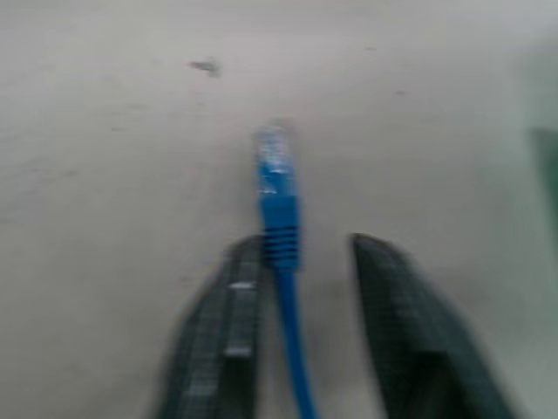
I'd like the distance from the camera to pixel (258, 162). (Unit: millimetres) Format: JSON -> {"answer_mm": 113}
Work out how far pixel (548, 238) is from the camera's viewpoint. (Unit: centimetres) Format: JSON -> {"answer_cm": 12.4}
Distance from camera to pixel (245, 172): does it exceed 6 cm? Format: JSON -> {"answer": true}
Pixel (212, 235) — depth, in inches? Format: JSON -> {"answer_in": 4.3}
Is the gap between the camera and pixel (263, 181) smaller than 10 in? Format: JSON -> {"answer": true}
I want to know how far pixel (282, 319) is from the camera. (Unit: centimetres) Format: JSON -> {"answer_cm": 9.5}
